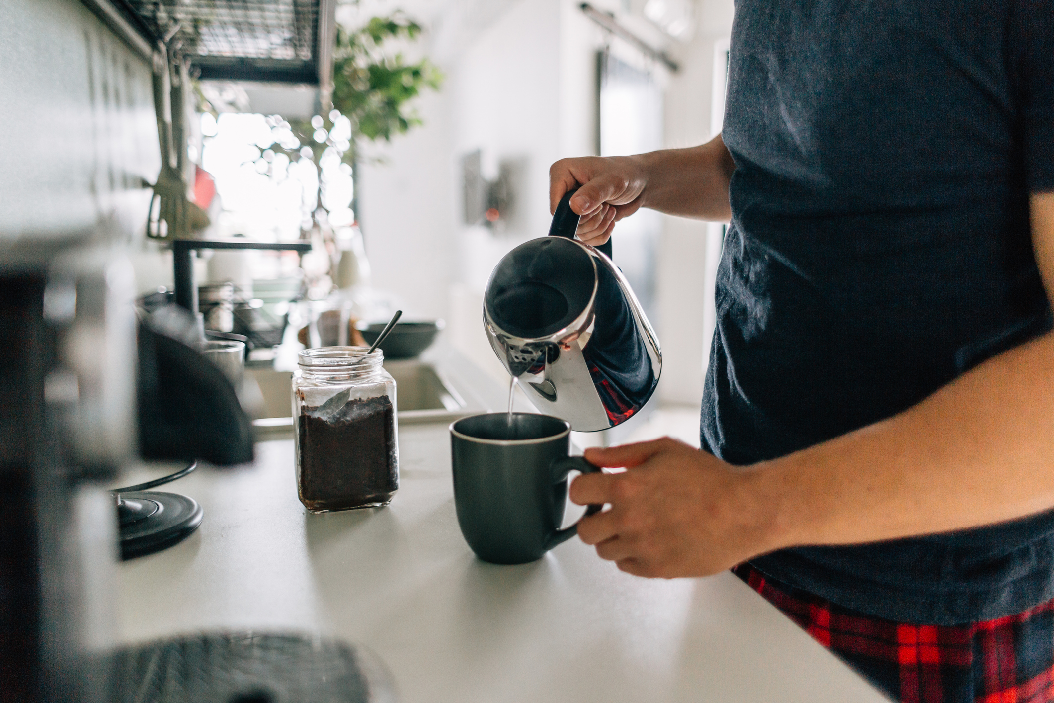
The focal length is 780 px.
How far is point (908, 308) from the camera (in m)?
0.600
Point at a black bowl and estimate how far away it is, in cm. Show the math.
Position in the image: (404, 337)
Edge pixels: (364, 338), (439, 332)
Size in pixels = sqrt((439 - 364)**2 + (338 - 332)**2) = 75 px
Actual size ~ 13.3 cm
Distance = focal length * actual size / size in pixels = 780 * 13.3 / 75 = 138.3 cm
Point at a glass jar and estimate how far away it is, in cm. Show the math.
Position in the image: (344, 429)
Edge pixels: (340, 347), (348, 509)
Size in pixels = sqrt((348 - 340)**2 + (509 - 347)**2) = 162 px
Actual size ~ 13.9 cm
Distance = focal length * actual size / size in pixels = 780 * 13.9 / 162 = 66.9 cm
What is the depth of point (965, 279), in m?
0.582
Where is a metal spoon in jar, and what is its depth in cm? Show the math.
Position in the image: (346, 393)
Edge pixels: (323, 418), (401, 310)
Size in pixels = sqrt((401 - 323)**2 + (418 - 310)**2) = 133 px
Actual size ~ 11.4 cm
Distance = focal length * actual size / size in pixels = 780 * 11.4 / 133 = 66.9 cm
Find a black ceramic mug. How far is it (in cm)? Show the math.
Position in the image: (513, 484)
Edge pixels: (507, 413), (518, 563)
Size in pixels = sqrt((518 - 507)**2 + (563 - 413)**2) = 150 px
Actual size ~ 10.7 cm
Distance = focal length * actual size / size in pixels = 780 * 10.7 / 150 = 55.6 cm
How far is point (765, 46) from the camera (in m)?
0.697
